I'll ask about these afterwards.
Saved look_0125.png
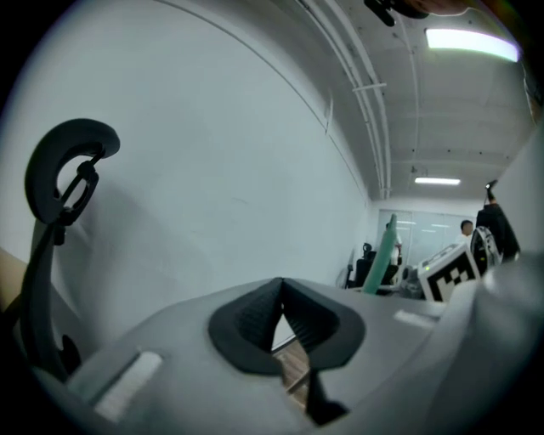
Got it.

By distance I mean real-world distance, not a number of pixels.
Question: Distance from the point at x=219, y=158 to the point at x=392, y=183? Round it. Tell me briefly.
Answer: About 465 cm.

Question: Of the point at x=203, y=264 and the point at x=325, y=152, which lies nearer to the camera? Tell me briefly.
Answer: It looks like the point at x=203, y=264 is nearer.

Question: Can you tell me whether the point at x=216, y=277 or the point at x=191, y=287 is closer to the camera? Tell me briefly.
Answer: It looks like the point at x=191, y=287 is nearer.

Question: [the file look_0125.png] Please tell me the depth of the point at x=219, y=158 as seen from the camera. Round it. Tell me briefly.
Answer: Roughly 48 cm from the viewpoint.

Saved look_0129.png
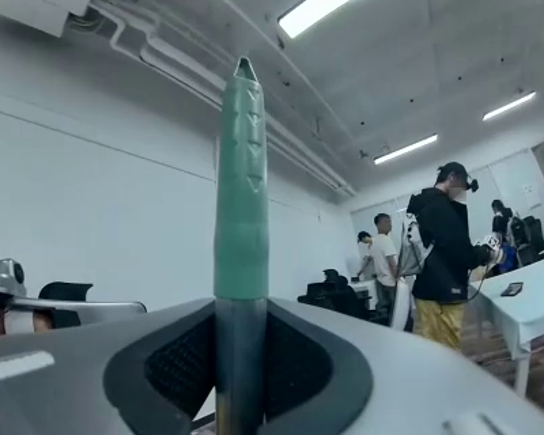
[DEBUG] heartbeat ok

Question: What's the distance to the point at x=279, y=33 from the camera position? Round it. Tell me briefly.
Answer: The point at x=279, y=33 sits about 175 cm away.

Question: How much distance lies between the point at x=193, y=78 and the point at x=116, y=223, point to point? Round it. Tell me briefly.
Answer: Just about 132 cm.

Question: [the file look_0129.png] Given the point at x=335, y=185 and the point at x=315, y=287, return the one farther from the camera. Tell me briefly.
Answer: Farther: the point at x=335, y=185

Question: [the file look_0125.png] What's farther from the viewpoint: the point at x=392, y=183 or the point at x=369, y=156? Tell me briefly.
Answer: That would be the point at x=392, y=183.

